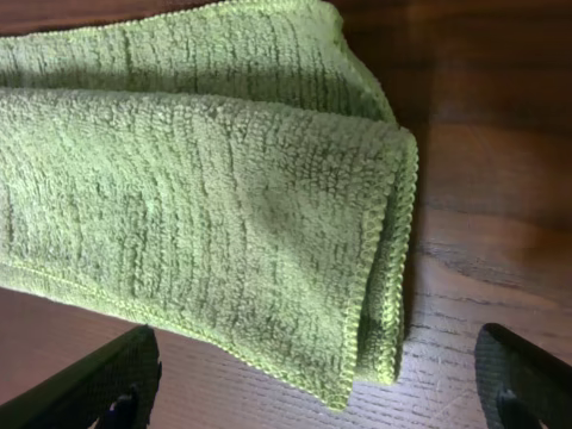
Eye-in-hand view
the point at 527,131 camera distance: 96 mm
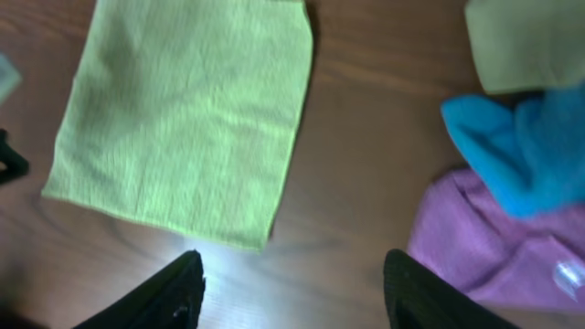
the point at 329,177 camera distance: 343 mm
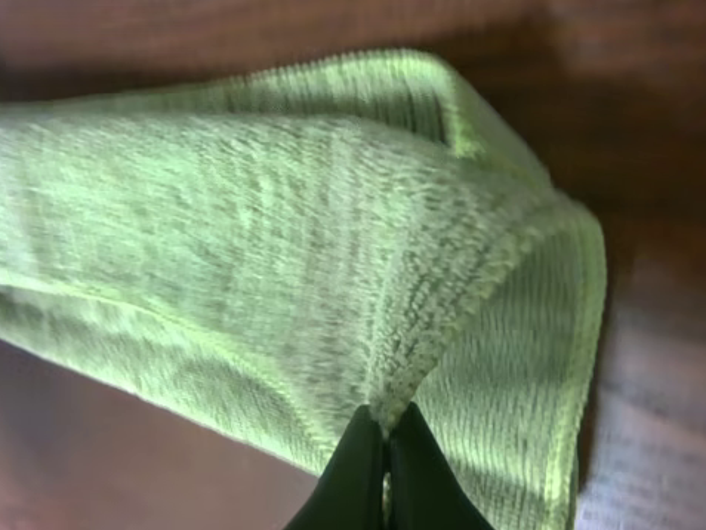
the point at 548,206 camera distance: 93 mm
